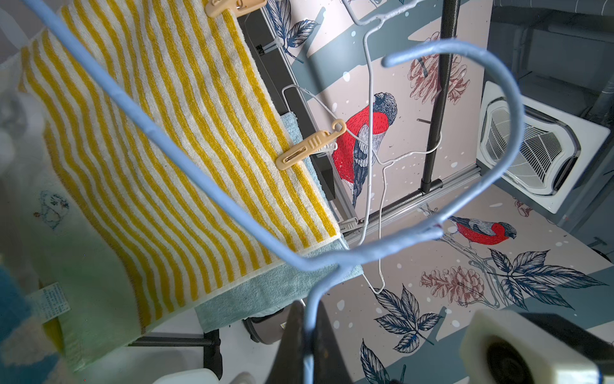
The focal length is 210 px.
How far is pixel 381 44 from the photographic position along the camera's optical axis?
1.714 feet

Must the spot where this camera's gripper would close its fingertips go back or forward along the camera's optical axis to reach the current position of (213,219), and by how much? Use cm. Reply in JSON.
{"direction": "forward", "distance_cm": 14.0}

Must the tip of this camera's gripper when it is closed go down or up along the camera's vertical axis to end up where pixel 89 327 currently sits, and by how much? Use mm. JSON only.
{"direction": "down", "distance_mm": 102}

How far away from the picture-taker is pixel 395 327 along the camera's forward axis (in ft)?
2.219

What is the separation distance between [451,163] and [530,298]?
45.3 centimetres

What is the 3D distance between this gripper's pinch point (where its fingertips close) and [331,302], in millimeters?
809

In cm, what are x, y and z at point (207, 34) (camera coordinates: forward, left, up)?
(20.4, 9.3, 13.6)

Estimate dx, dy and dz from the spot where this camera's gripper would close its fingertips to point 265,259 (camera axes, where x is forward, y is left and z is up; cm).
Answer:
(14.7, 4.5, -2.5)

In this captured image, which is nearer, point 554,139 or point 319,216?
point 319,216

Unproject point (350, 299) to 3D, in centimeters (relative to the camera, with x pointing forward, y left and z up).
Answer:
(79.1, -16.2, -38.1)

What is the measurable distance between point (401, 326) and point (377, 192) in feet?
1.393

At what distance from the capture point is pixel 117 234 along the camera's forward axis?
0.249 m

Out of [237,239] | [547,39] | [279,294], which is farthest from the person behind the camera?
[547,39]

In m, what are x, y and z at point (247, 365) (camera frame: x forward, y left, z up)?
(0.555, 0.149, -0.428)

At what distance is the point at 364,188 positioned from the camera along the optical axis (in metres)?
0.812

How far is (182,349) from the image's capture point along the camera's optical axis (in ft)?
1.366

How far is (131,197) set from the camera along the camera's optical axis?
232mm

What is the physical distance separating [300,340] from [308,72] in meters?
0.540

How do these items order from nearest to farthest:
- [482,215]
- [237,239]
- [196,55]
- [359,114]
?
1. [196,55]
2. [237,239]
3. [359,114]
4. [482,215]

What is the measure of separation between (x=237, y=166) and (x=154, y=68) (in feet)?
0.393

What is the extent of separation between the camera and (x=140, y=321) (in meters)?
0.247

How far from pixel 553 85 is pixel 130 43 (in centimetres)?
272.4

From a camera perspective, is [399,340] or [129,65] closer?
[129,65]

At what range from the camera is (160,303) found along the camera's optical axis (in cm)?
24.9

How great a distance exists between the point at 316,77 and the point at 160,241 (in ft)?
1.514

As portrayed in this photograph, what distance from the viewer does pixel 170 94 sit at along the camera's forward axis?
0.210 metres
